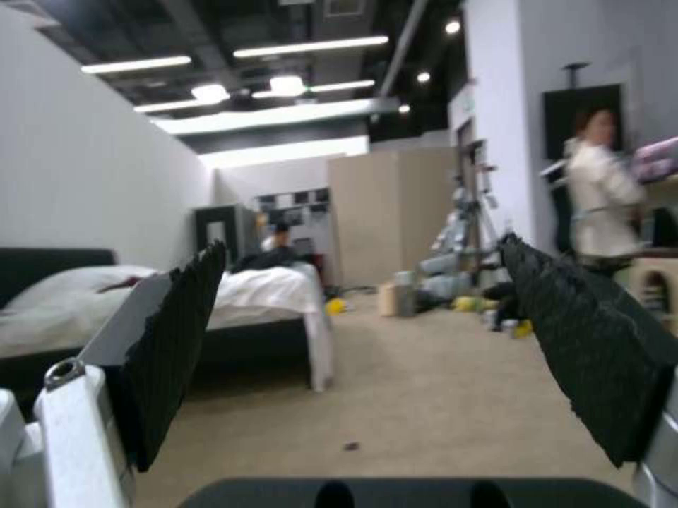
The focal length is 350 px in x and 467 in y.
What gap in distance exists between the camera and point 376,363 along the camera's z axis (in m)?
2.389

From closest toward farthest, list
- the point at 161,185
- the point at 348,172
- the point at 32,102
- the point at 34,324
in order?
the point at 34,324
the point at 32,102
the point at 161,185
the point at 348,172

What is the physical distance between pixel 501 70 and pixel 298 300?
381.4 centimetres

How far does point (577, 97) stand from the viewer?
3787 mm

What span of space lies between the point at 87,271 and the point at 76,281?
0.163 metres

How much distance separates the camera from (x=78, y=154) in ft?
10.209

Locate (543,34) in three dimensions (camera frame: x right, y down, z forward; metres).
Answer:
(2.365, -1.922, 3.969)

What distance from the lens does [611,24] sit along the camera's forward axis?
13.382 ft

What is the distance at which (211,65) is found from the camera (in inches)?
284.48

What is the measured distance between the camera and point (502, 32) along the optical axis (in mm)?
4292

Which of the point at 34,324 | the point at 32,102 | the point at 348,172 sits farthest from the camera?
the point at 348,172

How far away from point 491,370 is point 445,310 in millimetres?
1696

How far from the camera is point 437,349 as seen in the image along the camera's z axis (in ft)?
8.190

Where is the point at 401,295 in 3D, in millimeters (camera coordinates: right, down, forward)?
(672, 336, 3760)

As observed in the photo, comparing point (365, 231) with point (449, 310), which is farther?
point (365, 231)

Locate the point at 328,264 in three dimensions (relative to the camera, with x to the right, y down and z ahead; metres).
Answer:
(-0.211, 0.132, 6.096)

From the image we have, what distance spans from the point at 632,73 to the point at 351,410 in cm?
475.5

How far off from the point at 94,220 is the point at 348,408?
2.926 m

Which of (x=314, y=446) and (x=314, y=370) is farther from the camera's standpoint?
(x=314, y=370)

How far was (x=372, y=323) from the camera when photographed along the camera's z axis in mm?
3613

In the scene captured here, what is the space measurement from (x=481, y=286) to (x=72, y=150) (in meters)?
4.579

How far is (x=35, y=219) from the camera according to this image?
2.590m

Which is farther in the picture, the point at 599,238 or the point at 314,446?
the point at 599,238
